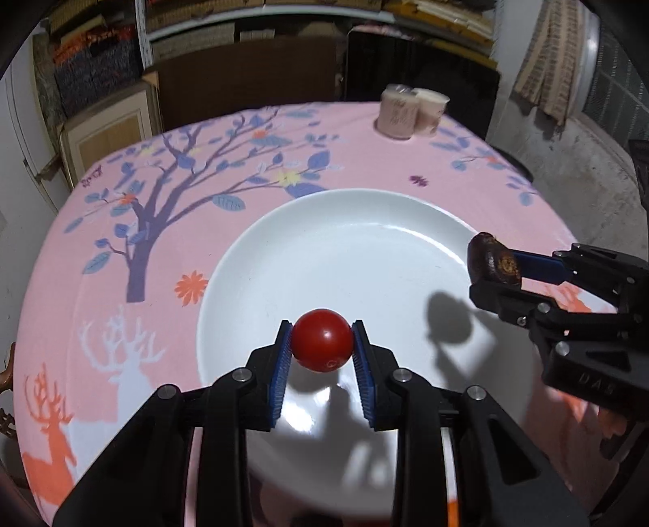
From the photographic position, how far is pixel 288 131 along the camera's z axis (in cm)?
36.6

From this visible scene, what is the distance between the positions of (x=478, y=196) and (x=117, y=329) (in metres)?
0.458

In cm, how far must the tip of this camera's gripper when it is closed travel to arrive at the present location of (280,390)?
5.5

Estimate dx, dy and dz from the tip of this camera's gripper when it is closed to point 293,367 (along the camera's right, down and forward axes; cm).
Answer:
(-1.9, 3.3, 2.8)

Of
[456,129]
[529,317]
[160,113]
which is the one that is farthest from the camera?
[160,113]

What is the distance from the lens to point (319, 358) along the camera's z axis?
10.5cm

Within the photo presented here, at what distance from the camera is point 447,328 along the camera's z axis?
0.588 ft

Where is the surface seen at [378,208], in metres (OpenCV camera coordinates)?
(0.055, -0.055, 0.229)

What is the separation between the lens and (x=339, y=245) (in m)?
0.219

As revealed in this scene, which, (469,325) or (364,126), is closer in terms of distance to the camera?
(469,325)

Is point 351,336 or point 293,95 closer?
point 351,336

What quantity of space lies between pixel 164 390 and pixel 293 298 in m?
0.133

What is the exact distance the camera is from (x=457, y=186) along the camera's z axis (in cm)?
30.8

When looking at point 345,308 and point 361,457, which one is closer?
point 361,457

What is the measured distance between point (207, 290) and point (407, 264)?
165 mm

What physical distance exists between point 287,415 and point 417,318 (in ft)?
0.397

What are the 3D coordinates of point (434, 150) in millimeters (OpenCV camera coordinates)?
(197, -202, 367)

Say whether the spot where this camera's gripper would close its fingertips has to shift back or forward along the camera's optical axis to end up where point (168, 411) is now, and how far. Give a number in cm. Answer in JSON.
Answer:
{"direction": "back", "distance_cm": 7.8}

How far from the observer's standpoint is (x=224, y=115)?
0.939 m

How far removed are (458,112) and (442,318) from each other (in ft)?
4.885

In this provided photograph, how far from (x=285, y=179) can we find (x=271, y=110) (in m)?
0.248

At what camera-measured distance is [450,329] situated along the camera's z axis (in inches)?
7.05

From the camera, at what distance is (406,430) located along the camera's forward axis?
0.166 ft

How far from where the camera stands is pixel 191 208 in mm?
252

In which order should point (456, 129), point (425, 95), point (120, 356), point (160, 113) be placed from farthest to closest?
point (160, 113), point (456, 129), point (425, 95), point (120, 356)

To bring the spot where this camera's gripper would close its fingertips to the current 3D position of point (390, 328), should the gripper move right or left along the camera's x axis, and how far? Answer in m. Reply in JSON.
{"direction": "right", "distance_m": 0.052}

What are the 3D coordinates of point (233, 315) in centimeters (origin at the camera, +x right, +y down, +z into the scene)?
(-6.0, 3.3, 16.2)
